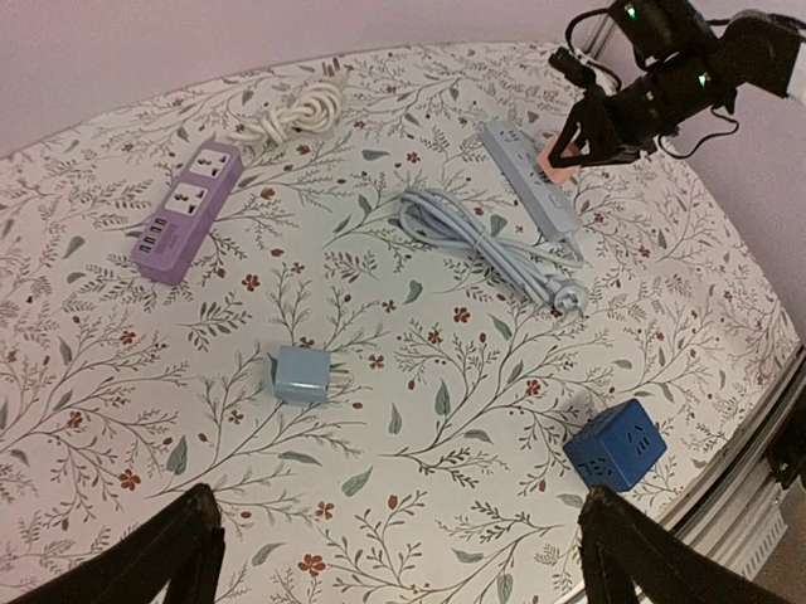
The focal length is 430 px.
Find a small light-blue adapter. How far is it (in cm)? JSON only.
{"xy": [301, 375], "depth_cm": 32.3}
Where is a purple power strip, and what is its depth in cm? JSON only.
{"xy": [187, 210], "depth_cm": 36.7}
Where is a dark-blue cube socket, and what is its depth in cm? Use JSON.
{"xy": [613, 444], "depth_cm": 30.4}
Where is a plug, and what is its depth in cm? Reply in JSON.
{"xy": [559, 170], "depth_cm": 44.3}
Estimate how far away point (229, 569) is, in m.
0.27
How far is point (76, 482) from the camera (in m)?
0.27
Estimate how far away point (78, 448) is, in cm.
28.2
